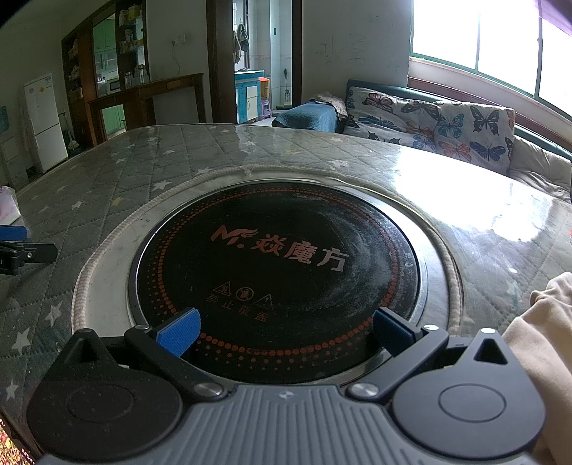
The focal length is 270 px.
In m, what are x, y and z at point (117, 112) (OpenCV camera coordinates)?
(-2.665, -2.166, 3.186)

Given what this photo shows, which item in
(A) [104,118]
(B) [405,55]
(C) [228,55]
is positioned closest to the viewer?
(B) [405,55]

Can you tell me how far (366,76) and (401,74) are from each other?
24.7 centimetres

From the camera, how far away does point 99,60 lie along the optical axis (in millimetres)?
2721

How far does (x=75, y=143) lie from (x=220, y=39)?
3.168 m

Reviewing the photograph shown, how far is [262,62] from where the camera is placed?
11.190 feet

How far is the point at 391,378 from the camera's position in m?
0.061

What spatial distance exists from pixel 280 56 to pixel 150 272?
457.3cm

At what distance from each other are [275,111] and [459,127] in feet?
10.396

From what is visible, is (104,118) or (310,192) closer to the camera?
(310,192)

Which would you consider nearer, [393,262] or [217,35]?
[393,262]

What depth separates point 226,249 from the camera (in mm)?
210

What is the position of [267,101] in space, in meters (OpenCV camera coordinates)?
(-0.256, -2.119, 3.402)

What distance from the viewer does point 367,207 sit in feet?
0.852

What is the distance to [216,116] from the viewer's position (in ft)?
7.156

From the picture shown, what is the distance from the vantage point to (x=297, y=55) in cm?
160.2

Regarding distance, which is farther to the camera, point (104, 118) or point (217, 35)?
point (104, 118)

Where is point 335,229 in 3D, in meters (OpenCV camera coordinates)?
(0.044, -0.017, 0.230)

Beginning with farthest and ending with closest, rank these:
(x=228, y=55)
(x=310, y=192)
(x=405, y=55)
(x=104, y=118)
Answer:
(x=104, y=118)
(x=228, y=55)
(x=405, y=55)
(x=310, y=192)

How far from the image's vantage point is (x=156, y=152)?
407mm

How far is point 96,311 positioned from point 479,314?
0.274 meters

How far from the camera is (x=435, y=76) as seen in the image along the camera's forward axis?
1.666 m

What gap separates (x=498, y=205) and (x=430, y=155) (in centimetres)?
16.6
